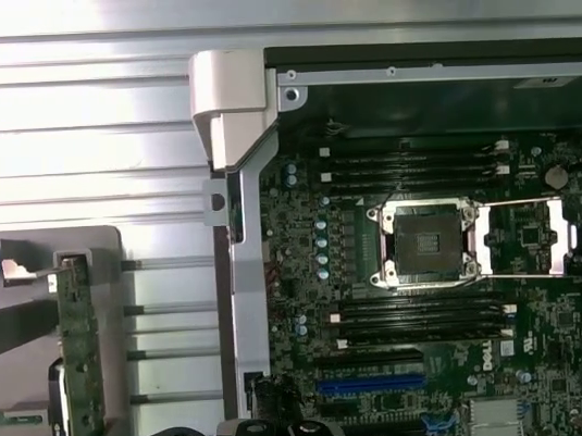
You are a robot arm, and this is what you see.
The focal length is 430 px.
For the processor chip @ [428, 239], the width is 0.058 metres.
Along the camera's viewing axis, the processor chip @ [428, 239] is 0.361 metres out.
